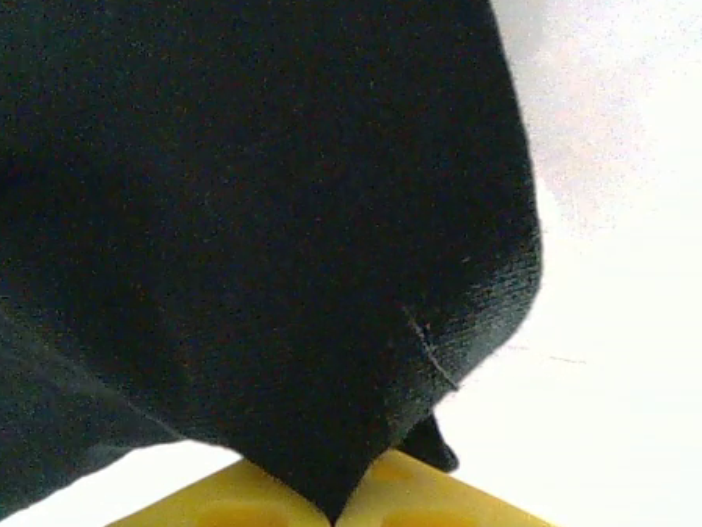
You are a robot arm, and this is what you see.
- the black t-shirt at column 143, row 158 observed depth: 11.0 cm.
- the spot at pixel column 582, row 39 depth (from camera): 10.6 cm.
- est. distance the spot at pixel column 582, row 39 to the black t-shirt at column 143, row 158: 8.0 cm.
- the spot at pixel column 519, row 172 range from camera: 11.4 cm.
- the spot at pixel column 0, row 150 depth value: 10.7 cm.
